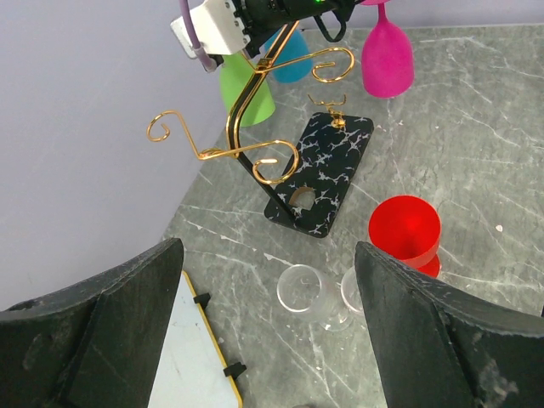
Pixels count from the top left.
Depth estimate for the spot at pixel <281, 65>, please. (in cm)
about 45.0 cm

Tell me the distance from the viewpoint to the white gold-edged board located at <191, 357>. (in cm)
about 56.3 cm

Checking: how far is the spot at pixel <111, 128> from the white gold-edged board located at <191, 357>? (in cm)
about 44.0 cm

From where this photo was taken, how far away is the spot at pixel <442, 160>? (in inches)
about 23.1 in

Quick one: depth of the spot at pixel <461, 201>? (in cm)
about 54.2 cm

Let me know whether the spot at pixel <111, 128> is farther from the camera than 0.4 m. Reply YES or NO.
YES

